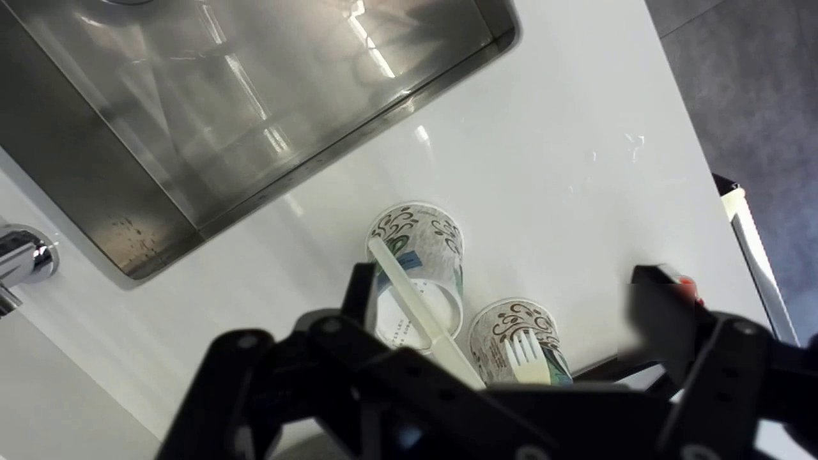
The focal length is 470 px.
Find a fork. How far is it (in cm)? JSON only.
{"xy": [526, 356], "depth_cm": 33.6}
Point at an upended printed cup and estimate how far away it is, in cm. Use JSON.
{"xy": [512, 315], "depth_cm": 42.0}
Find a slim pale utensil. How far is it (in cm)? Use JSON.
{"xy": [444, 349], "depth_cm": 31.8}
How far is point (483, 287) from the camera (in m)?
0.438
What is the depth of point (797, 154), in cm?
126.6
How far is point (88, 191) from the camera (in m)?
0.467
